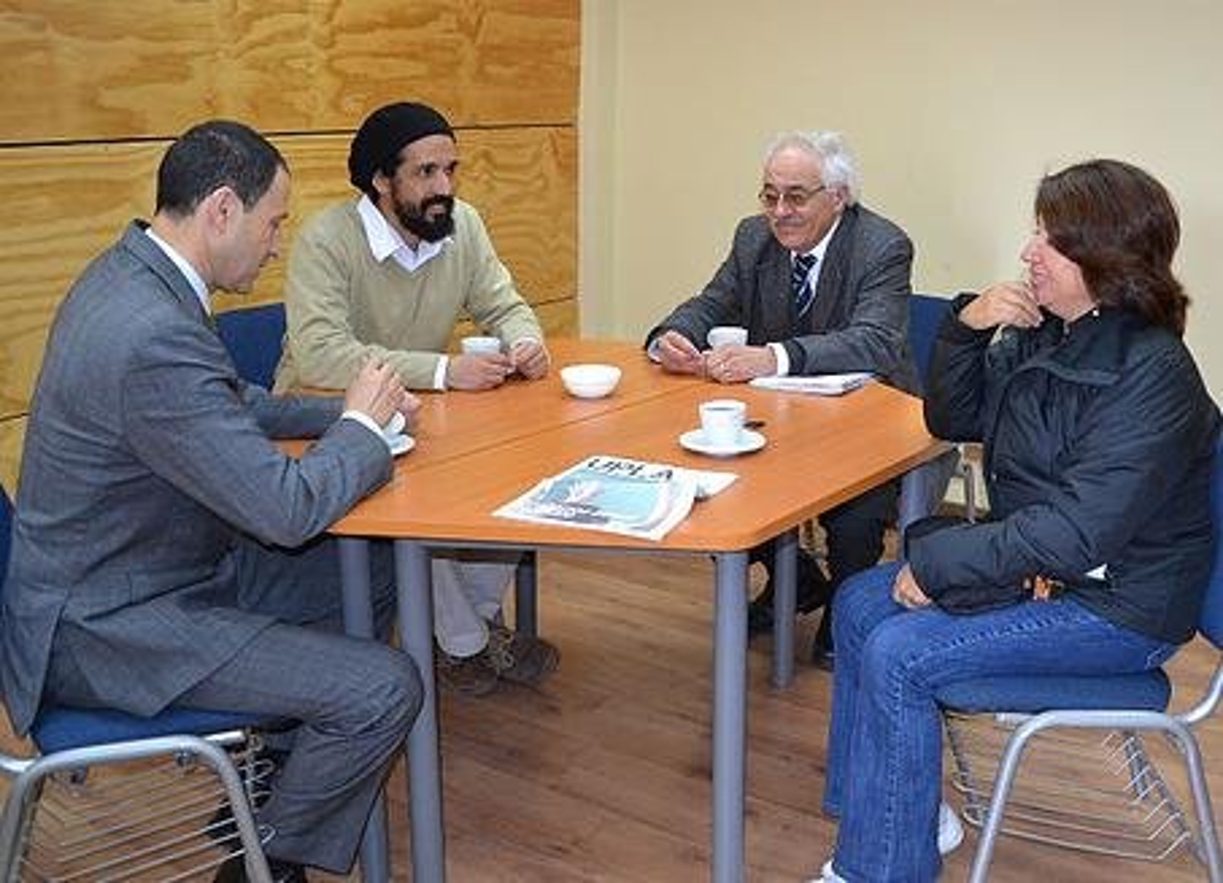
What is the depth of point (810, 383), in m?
2.682
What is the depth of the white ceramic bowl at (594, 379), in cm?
257.4
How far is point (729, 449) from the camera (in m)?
2.216
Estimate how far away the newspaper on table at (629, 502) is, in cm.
196.6
